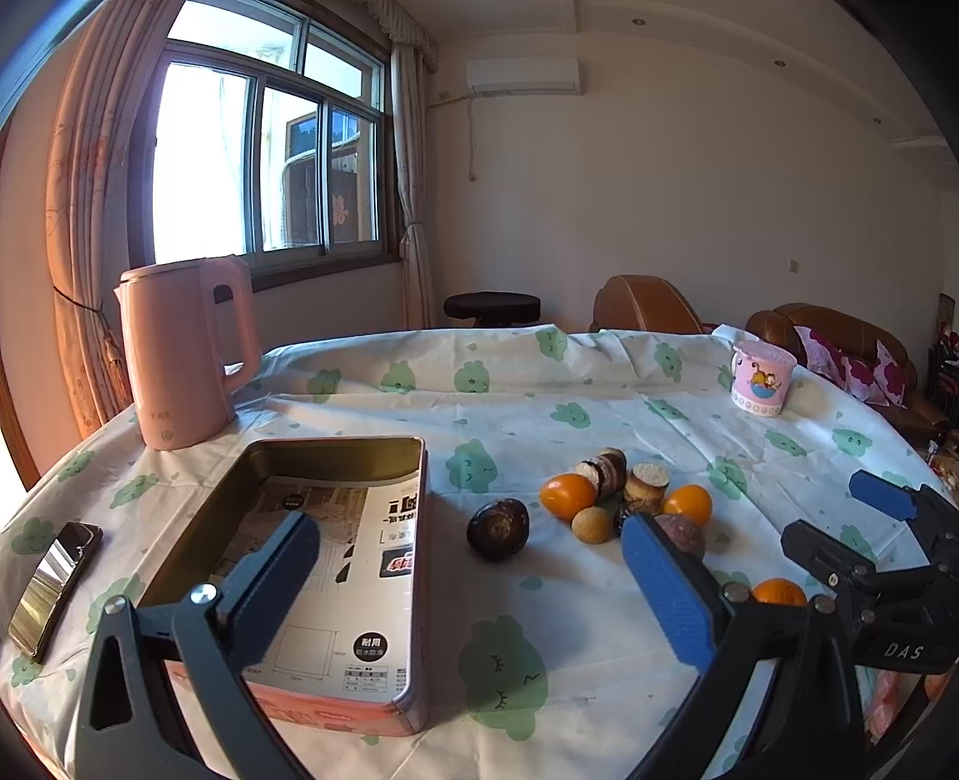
(1) Before I pick it up, is the round brownish-purple fruit at (497, 531) wider than 2 cm? (Y/N)
Solution: Y
(2) Quick check: how far is the pink kettle at (181, 386) from the round brownish-purple fruit at (497, 531)? I need it in cm.
Solution: ~37.6 cm
(3) the round brownish-purple fruit at (497, 531) vs the pink kettle, which is further away
Solution: the pink kettle
